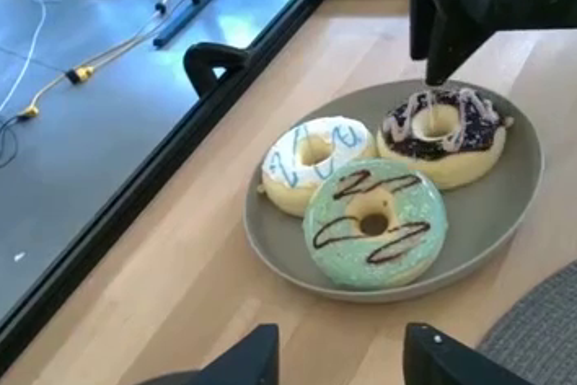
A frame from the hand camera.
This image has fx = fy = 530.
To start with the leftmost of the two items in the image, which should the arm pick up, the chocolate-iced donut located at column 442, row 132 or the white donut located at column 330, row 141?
the white donut

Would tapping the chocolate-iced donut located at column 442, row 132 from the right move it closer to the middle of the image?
yes

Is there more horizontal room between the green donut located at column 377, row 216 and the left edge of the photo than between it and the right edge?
yes

